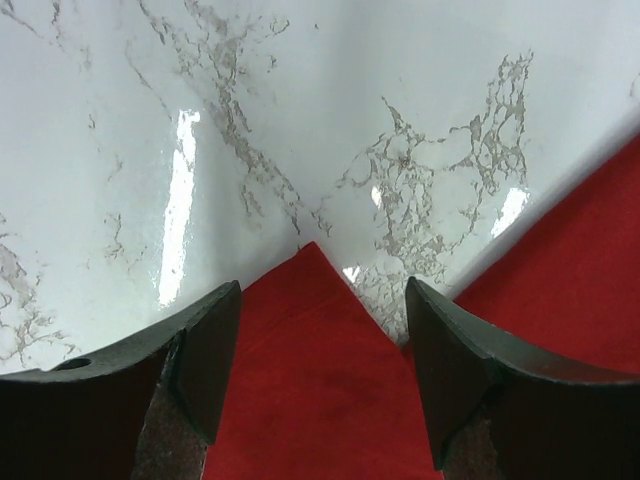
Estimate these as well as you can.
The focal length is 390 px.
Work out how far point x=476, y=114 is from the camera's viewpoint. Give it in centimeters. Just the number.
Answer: 14.7
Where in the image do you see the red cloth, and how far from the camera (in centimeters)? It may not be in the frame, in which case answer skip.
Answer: x=310, y=369, 17.7 centimeters
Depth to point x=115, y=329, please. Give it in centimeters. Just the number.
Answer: 16.4
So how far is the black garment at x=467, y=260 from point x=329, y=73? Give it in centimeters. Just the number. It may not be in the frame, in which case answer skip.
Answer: skip
